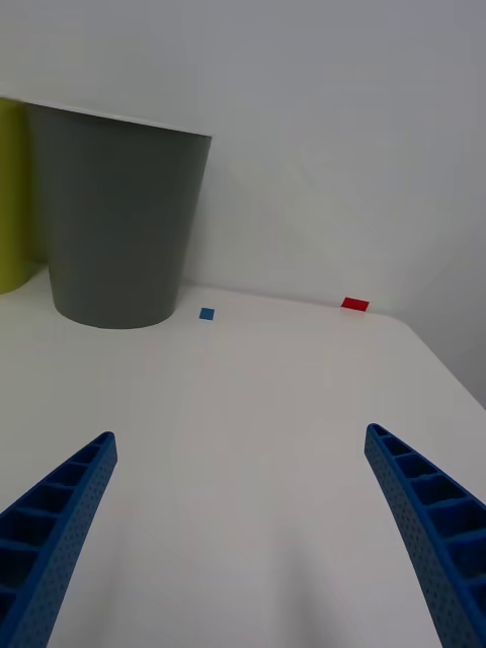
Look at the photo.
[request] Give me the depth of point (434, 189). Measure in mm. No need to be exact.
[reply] 594mm
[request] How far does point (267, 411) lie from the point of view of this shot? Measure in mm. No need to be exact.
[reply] 382mm
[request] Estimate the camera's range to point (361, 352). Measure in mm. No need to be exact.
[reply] 538mm
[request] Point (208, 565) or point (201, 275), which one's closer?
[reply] point (208, 565)
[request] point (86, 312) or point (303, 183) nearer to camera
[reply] point (86, 312)
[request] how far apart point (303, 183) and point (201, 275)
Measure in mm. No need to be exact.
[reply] 212mm
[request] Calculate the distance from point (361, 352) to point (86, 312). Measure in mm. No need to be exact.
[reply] 356mm
